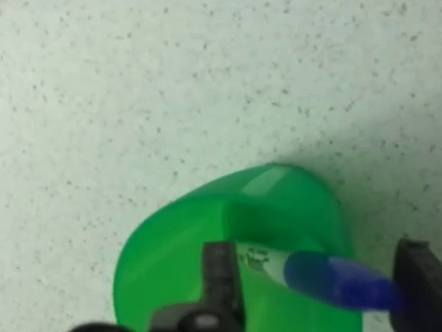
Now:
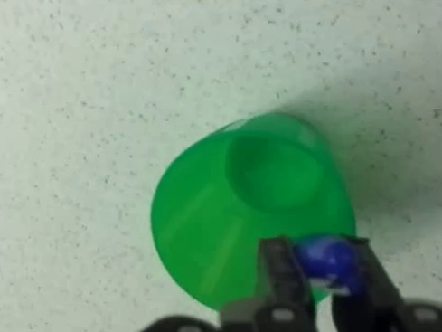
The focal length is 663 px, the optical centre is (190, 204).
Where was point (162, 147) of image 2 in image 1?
hidden
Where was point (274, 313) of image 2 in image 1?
on the gripper
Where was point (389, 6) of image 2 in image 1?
[416, 92]
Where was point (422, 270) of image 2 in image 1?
out of view
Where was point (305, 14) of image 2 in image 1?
[317, 98]
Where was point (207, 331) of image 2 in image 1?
on the gripper
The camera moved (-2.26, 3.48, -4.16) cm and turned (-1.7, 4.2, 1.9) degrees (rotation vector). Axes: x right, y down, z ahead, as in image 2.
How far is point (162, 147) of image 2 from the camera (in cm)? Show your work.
Match in image 1: hidden, so can't triangulate
Depth by eye ~ 33.3 cm
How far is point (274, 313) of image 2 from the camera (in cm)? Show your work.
Match in image 1: it moves with the camera, so can't triangulate
Depth by eye ~ 12.9 cm
